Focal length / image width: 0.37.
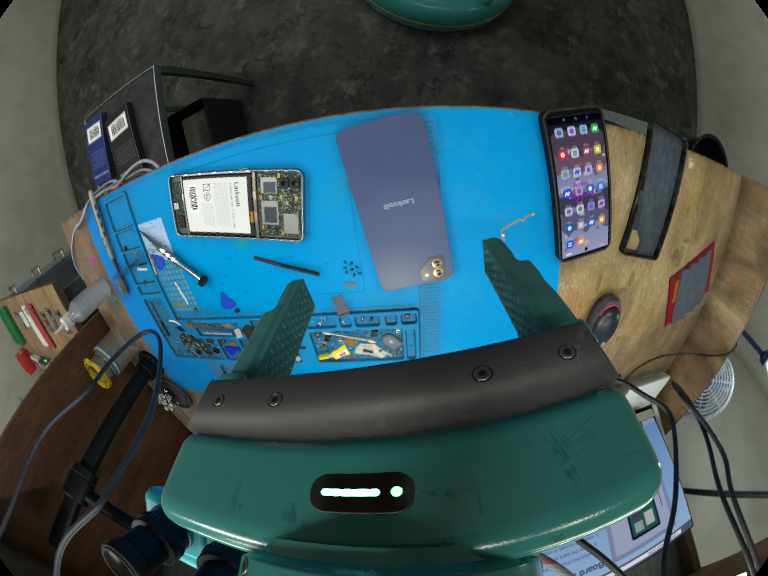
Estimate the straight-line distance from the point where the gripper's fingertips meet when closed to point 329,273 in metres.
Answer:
0.17

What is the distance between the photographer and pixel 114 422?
0.29 m

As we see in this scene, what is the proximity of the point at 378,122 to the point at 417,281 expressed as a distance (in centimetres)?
16.6

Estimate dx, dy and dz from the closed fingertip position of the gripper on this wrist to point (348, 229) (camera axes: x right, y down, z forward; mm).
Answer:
(-41, -51, 126)

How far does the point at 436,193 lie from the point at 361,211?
2.88 inches

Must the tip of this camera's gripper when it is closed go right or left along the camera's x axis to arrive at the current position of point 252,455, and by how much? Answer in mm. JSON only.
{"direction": "left", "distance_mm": 34}

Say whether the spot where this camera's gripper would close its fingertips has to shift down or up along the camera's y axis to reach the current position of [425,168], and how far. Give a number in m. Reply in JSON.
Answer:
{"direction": "up", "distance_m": 0.101}

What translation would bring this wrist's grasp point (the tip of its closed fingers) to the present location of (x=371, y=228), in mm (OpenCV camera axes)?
(-17, -51, 120)

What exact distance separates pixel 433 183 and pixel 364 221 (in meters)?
0.07

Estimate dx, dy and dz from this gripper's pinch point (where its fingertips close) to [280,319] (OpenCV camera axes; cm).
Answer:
(-5.2, 2.2, -3.0)

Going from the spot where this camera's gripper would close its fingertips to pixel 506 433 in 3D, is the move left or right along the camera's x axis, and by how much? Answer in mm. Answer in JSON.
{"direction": "right", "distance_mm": 17}

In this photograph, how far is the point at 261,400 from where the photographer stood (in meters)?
0.07

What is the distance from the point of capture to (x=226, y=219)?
0.27 m

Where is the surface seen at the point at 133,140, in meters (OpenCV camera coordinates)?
(-0.558, -0.329, 0.391)

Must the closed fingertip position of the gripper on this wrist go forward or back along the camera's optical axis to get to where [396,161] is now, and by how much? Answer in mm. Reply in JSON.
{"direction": "forward", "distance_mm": 84}

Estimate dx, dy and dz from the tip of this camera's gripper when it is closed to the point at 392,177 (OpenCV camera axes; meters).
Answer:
(0.003, -0.093, 0.092)

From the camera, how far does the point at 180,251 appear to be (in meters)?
0.29

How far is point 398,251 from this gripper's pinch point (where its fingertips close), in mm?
136

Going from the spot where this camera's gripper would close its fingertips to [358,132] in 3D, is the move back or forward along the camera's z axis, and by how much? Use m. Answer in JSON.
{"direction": "forward", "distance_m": 0.070}

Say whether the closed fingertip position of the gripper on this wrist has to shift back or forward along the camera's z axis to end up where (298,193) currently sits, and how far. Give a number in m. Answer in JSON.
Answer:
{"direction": "forward", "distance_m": 0.103}
